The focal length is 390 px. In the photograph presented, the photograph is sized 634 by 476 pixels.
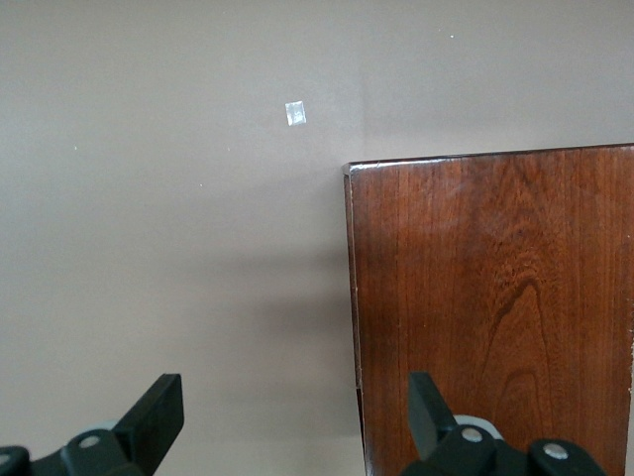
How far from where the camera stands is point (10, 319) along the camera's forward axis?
58.4 centimetres

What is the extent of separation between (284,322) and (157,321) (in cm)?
19.4

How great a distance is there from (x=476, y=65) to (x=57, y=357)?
2.456ft

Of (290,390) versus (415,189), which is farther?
(290,390)

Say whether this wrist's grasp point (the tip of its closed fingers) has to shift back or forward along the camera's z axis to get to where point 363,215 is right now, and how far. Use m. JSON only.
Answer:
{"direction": "forward", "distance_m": 0.172}

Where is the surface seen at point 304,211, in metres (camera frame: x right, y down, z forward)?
(-0.022, -0.043, 0.546)

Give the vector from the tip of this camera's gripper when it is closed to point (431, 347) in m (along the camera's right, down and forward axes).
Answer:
(0.114, 0.036, 0.192)

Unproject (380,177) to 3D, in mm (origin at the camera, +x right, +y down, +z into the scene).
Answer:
(52, -56, 330)

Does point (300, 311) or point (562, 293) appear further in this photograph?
point (300, 311)

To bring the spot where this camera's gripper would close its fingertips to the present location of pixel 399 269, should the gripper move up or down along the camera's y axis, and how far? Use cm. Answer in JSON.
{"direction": "up", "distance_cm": 3.8}

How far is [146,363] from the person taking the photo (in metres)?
0.591

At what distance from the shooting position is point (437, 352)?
35.7 cm

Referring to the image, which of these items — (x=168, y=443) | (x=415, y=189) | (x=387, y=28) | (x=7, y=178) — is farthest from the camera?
(x=7, y=178)

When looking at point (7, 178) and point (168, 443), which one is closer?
point (168, 443)

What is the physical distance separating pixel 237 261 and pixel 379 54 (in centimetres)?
34.6

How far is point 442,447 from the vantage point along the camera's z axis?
0.105 metres

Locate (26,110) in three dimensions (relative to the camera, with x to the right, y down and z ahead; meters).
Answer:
(-0.408, -0.183, 0.528)

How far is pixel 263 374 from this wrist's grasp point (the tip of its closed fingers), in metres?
0.456

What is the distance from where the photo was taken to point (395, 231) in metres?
0.338

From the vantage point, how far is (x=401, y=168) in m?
0.329

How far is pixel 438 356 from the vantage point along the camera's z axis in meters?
0.358

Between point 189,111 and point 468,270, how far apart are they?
41.4cm

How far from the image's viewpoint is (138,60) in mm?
513

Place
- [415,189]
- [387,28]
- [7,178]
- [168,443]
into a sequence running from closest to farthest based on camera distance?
[168,443] < [415,189] < [387,28] < [7,178]

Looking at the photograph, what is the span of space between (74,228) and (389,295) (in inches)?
18.70

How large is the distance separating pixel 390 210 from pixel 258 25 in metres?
0.340

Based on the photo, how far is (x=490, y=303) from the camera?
0.348 metres
